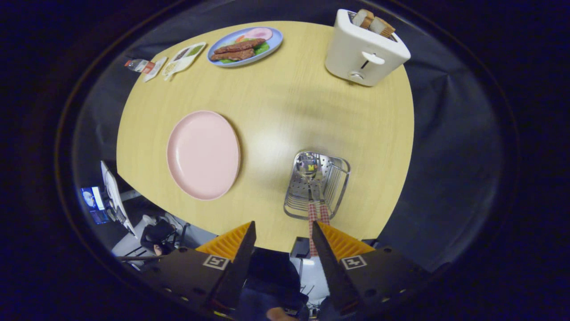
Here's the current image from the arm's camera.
How far away from the viewer does the wooden table @ (285, 98) sit? A rough figure will do. Write numbers in words. -> twenty-six centimetres
Q: distance between the pink plate @ (203, 154) and the wooden table @ (285, 98)? A rough figure will do. Write numbers in words. -> twenty-two centimetres
Please report the distance between the lens and the spot at pixel (281, 164). A rough figure will do. Write numbers in words. -> twenty-eight centimetres
